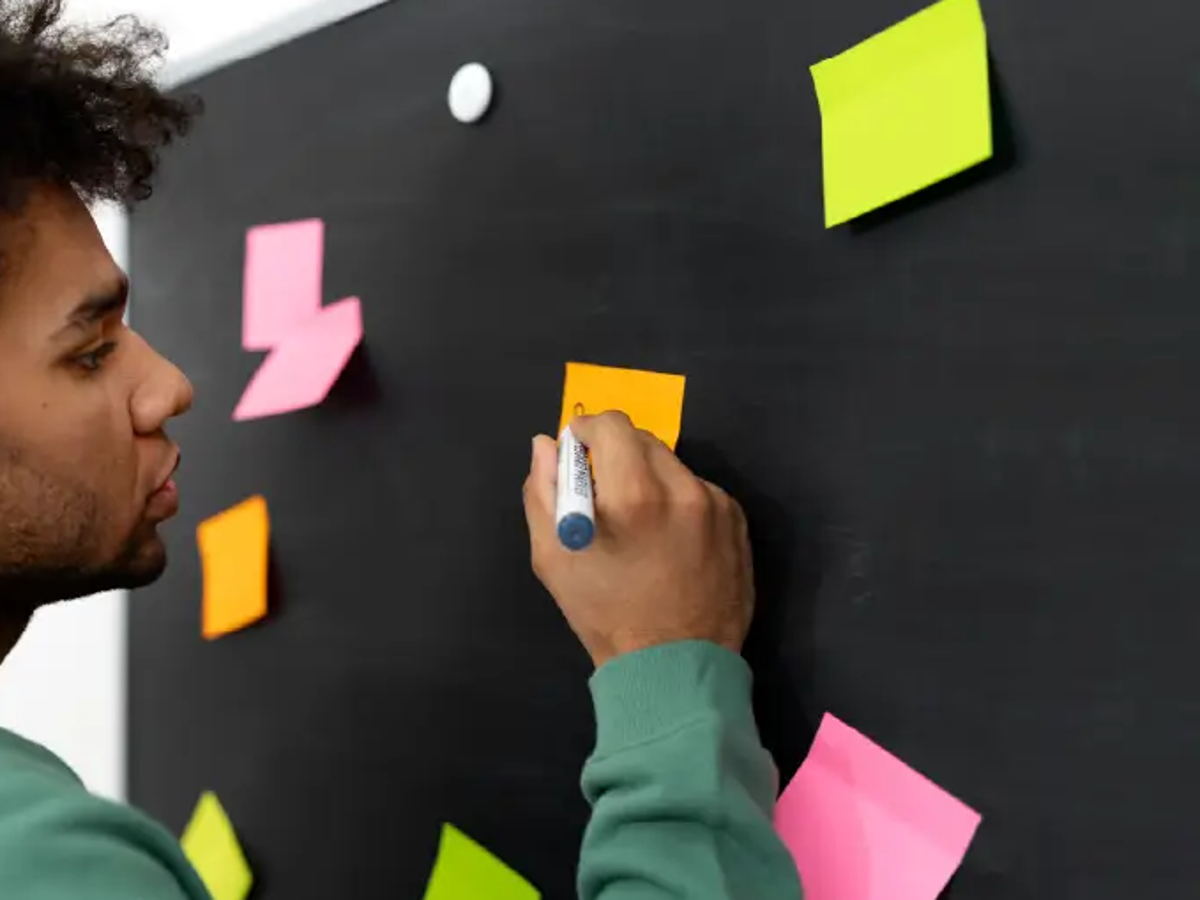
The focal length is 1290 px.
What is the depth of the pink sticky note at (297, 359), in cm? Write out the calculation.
Edge pixels: (233, 418), (358, 298)
Physical span: about 12.9 cm
Span in the image = sqrt((358 - 233)^2 + (418 - 298)^2) = 173 px
Depth = focal length * physical span / span in the image = 1290 * 12.9 / 173 = 96.2 cm
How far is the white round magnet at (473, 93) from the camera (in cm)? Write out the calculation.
Edge pixels: (470, 62), (470, 124)
Physical span: about 4.0 cm
Span in the image = 124 - 62 = 62 px
Depth = focal length * physical span / span in the image = 1290 * 4.0 / 62 = 83.2 cm
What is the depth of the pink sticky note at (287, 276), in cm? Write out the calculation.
Edge pixels: (273, 224), (269, 349)
Physical span: about 9.6 cm
Span in the image = sqrt((273 - 269)^2 + (349 - 224)^2) = 125 px
Depth = focal length * physical span / span in the image = 1290 * 9.6 / 125 = 99.1 cm
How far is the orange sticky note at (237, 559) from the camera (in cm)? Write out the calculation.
Edge pixels: (233, 505), (238, 631)
Physical span: about 10.1 cm
Span in the image = sqrt((238 - 233)^2 + (631 - 505)^2) = 126 px
Depth = focal length * physical span / span in the image = 1290 * 10.1 / 126 = 103.4 cm
